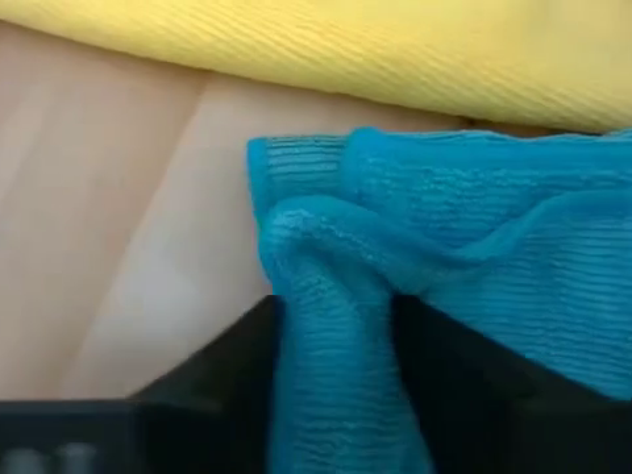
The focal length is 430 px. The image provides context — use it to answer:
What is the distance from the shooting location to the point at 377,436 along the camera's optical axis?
92 millimetres

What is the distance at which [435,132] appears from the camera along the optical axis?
0.11m

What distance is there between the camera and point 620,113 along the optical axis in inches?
4.14

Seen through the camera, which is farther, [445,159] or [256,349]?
[445,159]

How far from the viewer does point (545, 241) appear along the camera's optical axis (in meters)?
0.10

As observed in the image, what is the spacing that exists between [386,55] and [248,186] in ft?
0.14

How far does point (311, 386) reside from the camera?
0.299ft

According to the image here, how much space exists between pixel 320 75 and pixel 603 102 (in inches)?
2.67

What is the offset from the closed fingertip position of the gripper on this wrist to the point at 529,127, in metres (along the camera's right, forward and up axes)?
(0.050, 0.003, 0.049)

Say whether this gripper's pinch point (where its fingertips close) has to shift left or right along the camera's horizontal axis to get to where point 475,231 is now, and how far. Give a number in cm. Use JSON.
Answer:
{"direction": "right", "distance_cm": 3.2}

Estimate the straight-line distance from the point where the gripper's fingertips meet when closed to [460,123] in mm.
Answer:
59

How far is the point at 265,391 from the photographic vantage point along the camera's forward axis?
7.8 cm

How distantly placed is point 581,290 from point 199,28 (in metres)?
0.10

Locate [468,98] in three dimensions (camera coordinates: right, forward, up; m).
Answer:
(0.036, 0.104, 0.033)

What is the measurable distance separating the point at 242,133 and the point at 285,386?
6.0 centimetres

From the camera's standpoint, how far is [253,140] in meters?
0.10

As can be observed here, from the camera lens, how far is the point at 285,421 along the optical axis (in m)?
0.09

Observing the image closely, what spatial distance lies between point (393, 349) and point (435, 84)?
0.06 metres

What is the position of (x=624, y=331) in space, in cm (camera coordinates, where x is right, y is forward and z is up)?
(7.0, 9.8, -2.1)

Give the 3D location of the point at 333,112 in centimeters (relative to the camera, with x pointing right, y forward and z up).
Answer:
(0.4, 10.8, 3.1)

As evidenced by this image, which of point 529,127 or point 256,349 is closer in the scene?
point 256,349

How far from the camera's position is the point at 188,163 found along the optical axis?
10.1cm

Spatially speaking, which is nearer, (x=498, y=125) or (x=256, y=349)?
(x=256, y=349)

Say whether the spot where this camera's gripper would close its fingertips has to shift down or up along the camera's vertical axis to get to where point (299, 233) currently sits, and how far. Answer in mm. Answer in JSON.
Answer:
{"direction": "up", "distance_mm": 21}

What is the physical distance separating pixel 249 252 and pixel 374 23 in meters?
0.06
